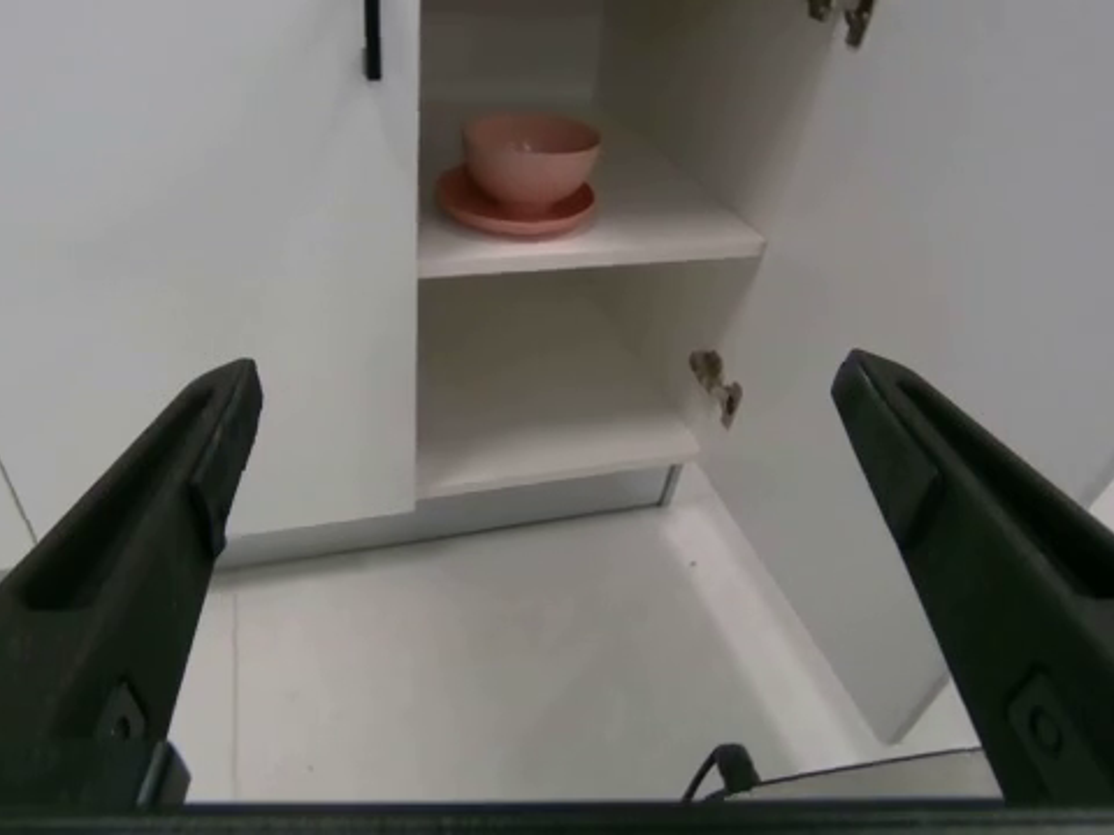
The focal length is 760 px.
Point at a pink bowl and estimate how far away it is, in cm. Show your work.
Location: (530, 165)
Edges: (467, 165), (592, 165)
Apparent size = 592 - 467 = 125 px
Real size ≈ 12.0 cm
Depth = focal length × real size / apparent size = 760 × 12.0 / 125 = 73.0 cm
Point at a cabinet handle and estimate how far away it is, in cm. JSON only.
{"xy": [374, 45], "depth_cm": 51.9}
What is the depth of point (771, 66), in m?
0.717
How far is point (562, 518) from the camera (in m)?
0.970
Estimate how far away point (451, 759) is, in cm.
73.1
